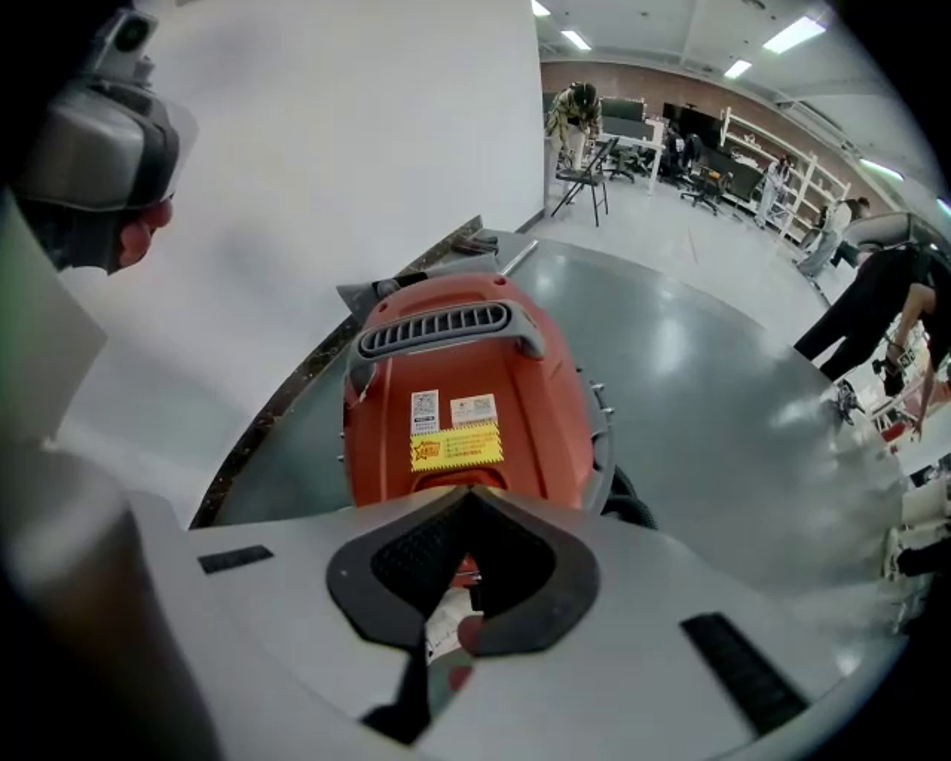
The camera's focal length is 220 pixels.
Prompt: Can I get the width of the yellow label at (456, 445)?
Response: 26 mm

Prompt: Please tell me how long the yellow label at (456, 445) is.
Response: 61 mm

Prompt: So how far away from us is the yellow label at (456, 445) in this picture?
Response: 143 mm

